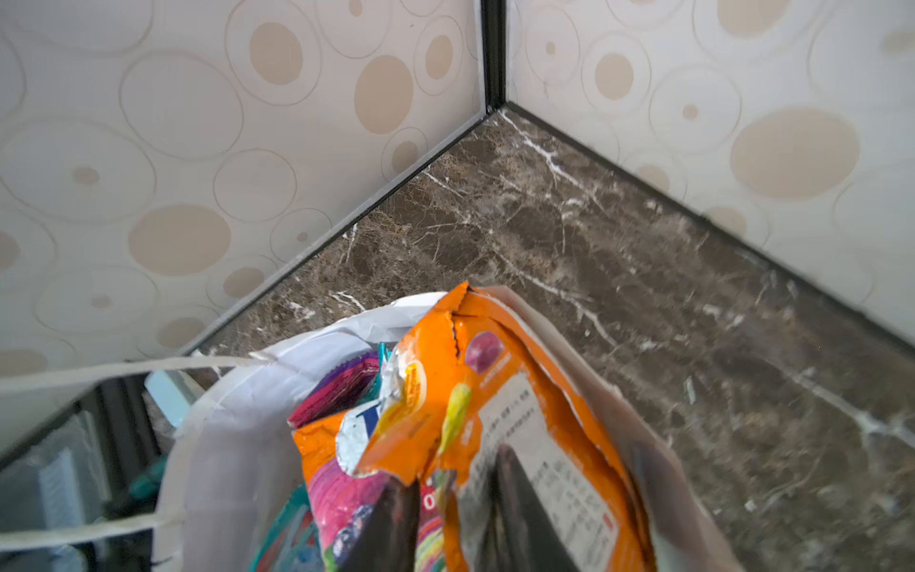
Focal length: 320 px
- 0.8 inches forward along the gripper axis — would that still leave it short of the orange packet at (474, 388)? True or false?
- False
